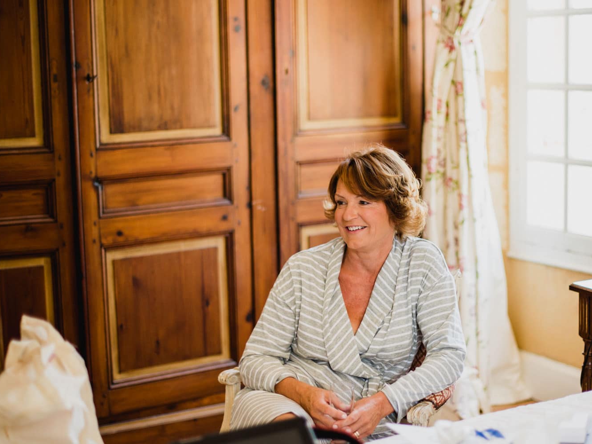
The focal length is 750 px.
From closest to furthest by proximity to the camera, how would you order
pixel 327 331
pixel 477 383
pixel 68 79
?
1. pixel 327 331
2. pixel 68 79
3. pixel 477 383

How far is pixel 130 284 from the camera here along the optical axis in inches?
119

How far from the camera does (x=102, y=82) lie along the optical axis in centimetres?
291

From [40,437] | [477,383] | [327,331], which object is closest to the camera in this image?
[40,437]

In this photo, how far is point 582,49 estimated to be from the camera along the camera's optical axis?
322cm

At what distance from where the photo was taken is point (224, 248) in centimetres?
321

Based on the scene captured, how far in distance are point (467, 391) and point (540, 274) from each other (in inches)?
25.1

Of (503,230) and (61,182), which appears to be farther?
(503,230)

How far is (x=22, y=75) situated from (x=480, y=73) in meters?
1.94

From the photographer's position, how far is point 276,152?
3.25m

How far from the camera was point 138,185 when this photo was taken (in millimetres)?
3021

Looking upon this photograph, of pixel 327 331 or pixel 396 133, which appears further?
pixel 396 133

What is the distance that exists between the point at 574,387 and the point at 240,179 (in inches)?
67.0

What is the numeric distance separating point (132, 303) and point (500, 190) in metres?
1.81

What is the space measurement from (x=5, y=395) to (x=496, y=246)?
2.56 meters

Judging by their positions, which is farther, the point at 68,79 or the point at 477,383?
the point at 477,383

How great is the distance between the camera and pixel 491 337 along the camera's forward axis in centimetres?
350

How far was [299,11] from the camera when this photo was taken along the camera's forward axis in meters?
3.23

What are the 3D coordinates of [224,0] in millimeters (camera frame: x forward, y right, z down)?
(3067, -292, -904)

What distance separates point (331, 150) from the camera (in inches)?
133

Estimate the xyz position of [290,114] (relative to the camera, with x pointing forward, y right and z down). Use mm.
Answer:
(3252, -23, -467)

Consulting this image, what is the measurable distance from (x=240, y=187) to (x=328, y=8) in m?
0.88

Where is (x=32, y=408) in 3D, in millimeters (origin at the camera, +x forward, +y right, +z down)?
(1350, -473, 335)
